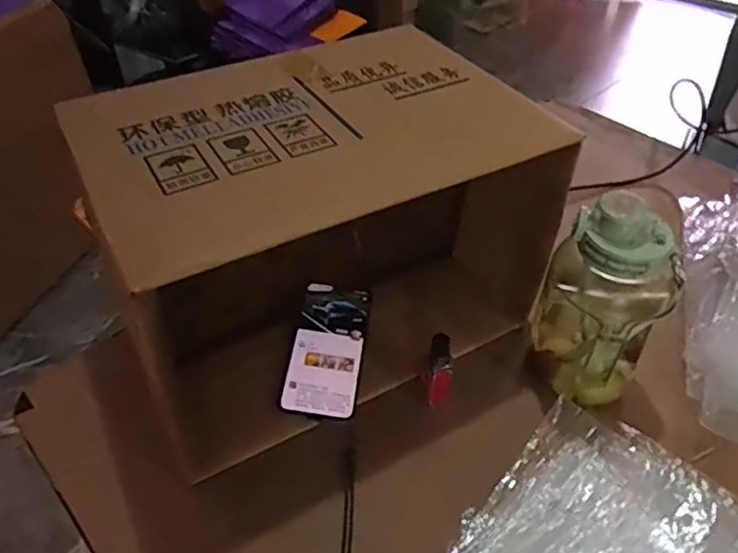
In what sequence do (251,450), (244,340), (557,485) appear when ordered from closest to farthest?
(557,485) → (251,450) → (244,340)

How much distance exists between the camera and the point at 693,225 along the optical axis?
81.1 centimetres

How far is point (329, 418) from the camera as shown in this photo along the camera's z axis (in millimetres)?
581

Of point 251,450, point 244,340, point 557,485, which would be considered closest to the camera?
point 557,485

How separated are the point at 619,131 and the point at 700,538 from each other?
70.5 cm

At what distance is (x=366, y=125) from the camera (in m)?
0.523

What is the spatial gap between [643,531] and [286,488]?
0.302 meters

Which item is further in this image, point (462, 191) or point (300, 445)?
point (462, 191)

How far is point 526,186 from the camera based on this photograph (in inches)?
23.48

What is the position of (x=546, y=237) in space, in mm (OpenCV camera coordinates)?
(183, -41, 622)

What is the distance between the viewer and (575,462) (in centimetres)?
51.8

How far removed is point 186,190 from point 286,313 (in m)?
0.222

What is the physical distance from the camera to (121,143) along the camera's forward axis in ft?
1.597

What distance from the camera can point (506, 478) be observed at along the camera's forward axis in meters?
0.508

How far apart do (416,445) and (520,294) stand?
8.14 inches

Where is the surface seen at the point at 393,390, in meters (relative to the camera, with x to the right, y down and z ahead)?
(0.025, 0.117, 0.613)

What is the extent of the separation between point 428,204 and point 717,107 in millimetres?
1063

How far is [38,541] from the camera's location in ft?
3.975

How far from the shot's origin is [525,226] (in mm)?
620

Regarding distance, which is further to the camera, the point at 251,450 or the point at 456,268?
the point at 456,268

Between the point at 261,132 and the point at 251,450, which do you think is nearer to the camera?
the point at 261,132

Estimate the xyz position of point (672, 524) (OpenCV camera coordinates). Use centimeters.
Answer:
(24.6, 20.1, 48.7)

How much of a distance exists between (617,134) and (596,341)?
0.571 meters
